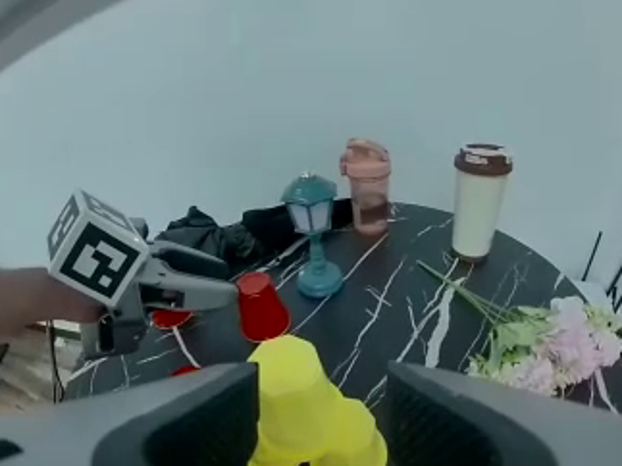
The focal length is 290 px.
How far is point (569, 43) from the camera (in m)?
0.50
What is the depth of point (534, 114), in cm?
59.3
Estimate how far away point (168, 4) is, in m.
0.55
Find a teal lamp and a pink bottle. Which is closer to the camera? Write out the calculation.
Teal lamp: at (309, 197), depth ≈ 37.1 cm
Pink bottle: at (364, 162), depth ≈ 53.1 cm
Depths: 37.1 < 53.1
Closer: teal lamp
